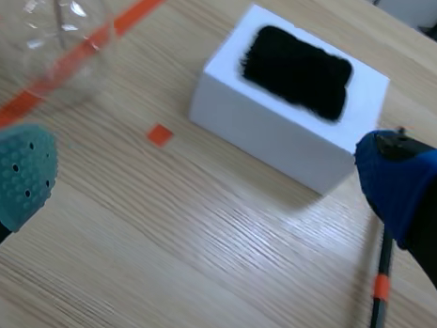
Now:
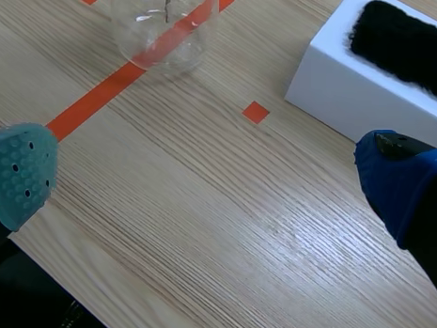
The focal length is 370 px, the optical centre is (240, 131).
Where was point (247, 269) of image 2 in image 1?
[150, 294]
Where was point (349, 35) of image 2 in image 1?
[241, 61]
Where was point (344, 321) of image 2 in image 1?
out of view
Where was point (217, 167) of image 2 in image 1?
[120, 194]
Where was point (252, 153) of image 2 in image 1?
[156, 177]
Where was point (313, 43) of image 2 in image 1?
[207, 70]
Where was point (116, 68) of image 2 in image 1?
[11, 97]
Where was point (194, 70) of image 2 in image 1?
[96, 94]
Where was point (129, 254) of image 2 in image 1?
[25, 293]
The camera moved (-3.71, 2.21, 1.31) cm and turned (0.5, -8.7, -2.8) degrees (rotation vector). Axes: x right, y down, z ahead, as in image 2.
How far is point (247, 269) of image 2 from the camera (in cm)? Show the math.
In image 1: (150, 294)
Lens distortion: small
Corrected for the turn = (150, 294) rotated by (-0.5, 8.7, 2.8) degrees = (200, 290)
Parallax in x = 200 - 247 = -47 px
Pixels from centre = 200 - 240 = -40 px
Depth = (focal length * move right - pixels from centre * move ahead) / parallax = (370 * (-3.71) - (-40) * 1.31) / (-47) = (-1372.7 - (-52.4)) / (-47) = -1320.3 / (-47) = 28.1 cm
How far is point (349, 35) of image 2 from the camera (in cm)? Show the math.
In image 1: (241, 61)
Lens distortion: small
Corrected for the turn = (241, 61) rotated by (-0.5, 8.7, 2.8) degrees = (301, 65)
Parallax in x = 301 - 349 = -48 px
Pixels from centre = 301 - 240 = 61 px
Depth = (focal length * move right - pixels from centre * move ahead) / parallax = (370 * (-3.71) - 61 * 1.31) / (-48) = (-1372.7 - 79.91) / (-48) = -1452.61 / (-48) = 30.3 cm
